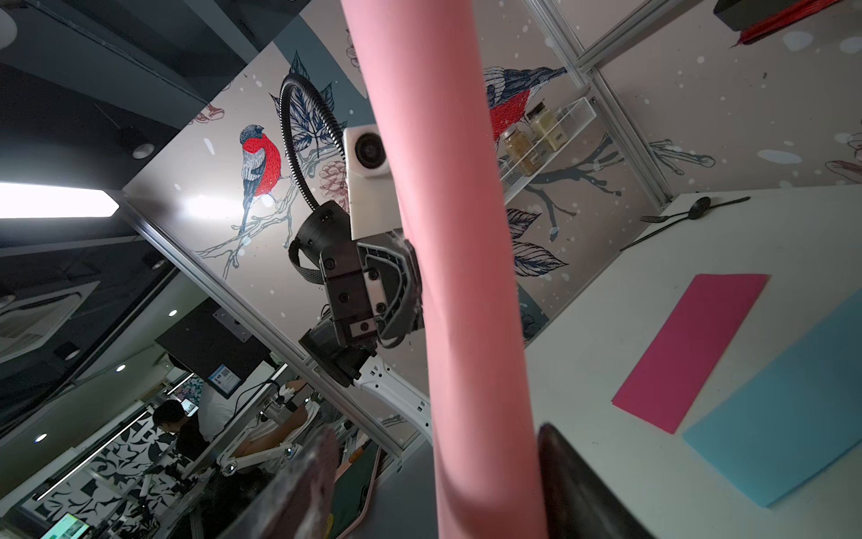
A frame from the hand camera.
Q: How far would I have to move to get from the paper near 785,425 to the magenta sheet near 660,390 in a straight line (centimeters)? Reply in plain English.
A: Straight line: 14.1 centimeters.
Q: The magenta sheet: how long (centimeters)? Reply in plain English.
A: My estimate is 29.6 centimeters.
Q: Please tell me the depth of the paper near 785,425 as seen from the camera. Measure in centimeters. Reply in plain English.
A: That's 35.8 centimeters.
